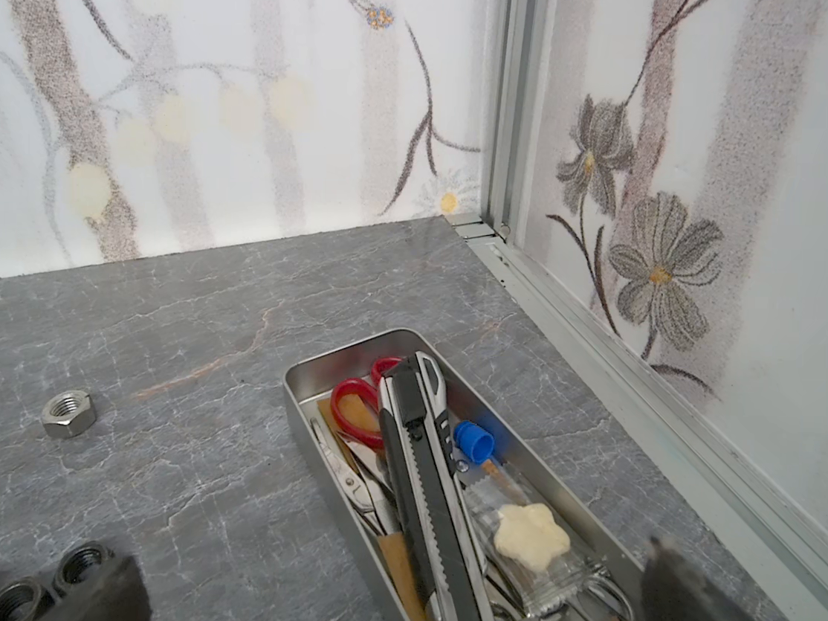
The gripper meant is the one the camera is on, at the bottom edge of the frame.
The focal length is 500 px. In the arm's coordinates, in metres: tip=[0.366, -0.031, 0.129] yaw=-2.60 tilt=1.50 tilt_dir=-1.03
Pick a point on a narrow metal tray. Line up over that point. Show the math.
Narrow metal tray: pixel (317, 375)
Spot straight below the gripper: below the image
Offset right in the image ≈ -0.045 m
Offset up in the image ≈ 0.176 m
Image right, in the arm's axes = (cos(yaw), sin(yaw)) = (cos(-2.60), sin(-2.60)) = (-0.857, -0.516)
Image up, in the arm's axes = (-sin(yaw), cos(yaw)) = (0.516, -0.857)
Move = offset right × image right + offset up × image up = -0.045 × (-0.857, -0.516) + 0.176 × (0.516, -0.857) = (0.129, -0.128) m
New position = tip + move = (0.366, -0.031) + (0.129, -0.128) = (0.495, -0.159) m
Length of the move = √(0.129² + (-0.128)²) = 0.182 m
Lined up before the move (within 0.02 m)? 0.182 ≥ 0.02, so no
